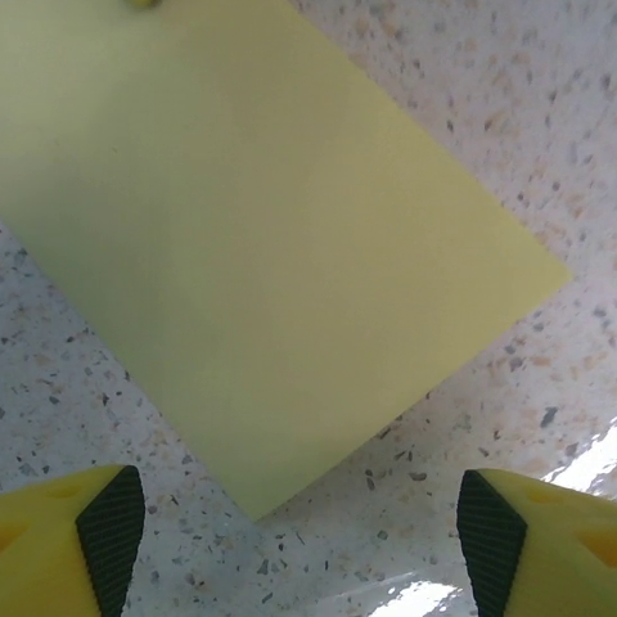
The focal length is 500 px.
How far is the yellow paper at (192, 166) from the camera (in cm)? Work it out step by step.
Actual span ≈ 10.0 cm
Edge pixels: (55, 281), (334, 48)
Span in the image = √((334 − 55)² + (281 − 48)²) = 363 px
Distance = focal length × actual span / span in the image = 500 × 10.0 / 363 = 13.8 cm
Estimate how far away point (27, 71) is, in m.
0.145
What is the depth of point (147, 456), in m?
0.134
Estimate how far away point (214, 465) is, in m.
0.131
